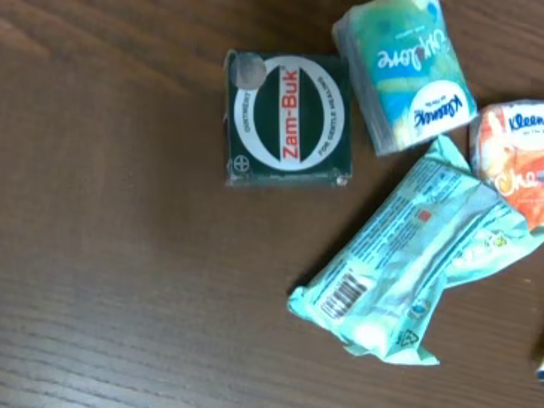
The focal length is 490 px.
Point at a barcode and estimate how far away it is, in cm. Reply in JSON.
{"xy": [352, 289], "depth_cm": 24.4}
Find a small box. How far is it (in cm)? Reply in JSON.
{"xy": [289, 88], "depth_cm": 23.8}
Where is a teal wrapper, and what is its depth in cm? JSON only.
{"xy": [444, 236], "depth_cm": 24.1}
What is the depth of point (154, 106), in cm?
25.3
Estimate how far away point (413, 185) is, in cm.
25.2
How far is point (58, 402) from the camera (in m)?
0.251
